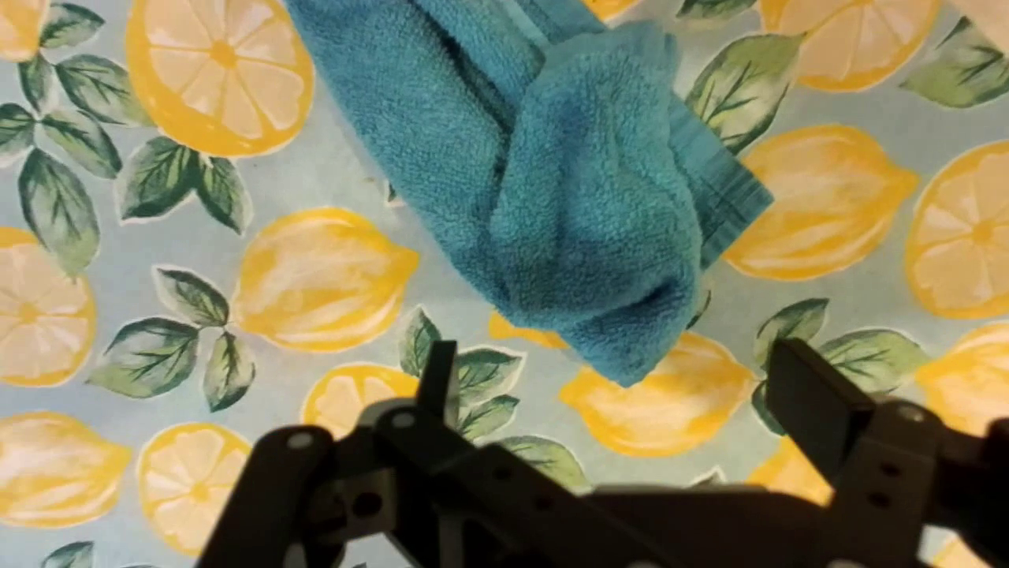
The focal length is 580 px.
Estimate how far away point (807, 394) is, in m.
0.139
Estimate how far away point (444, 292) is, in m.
0.265
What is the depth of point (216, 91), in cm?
24.4
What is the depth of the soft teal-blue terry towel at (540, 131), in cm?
22.7
